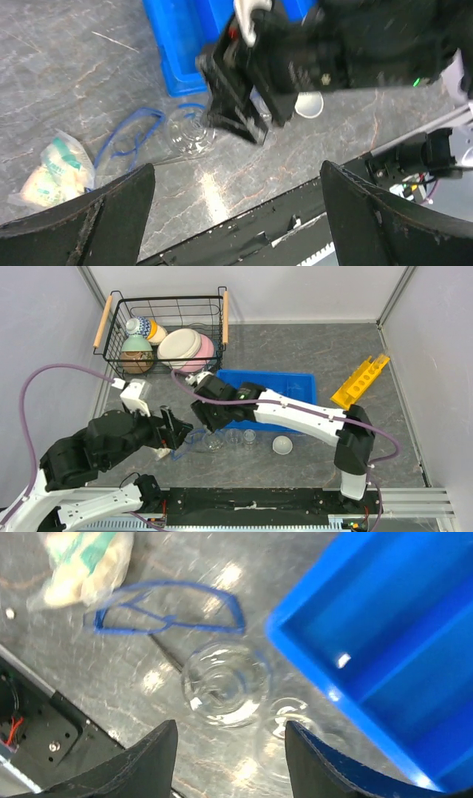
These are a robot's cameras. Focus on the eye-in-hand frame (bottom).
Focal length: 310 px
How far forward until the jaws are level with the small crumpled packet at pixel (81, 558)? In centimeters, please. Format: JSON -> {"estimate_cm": 16.6}
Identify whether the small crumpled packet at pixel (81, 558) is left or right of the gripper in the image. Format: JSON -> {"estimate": "left"}
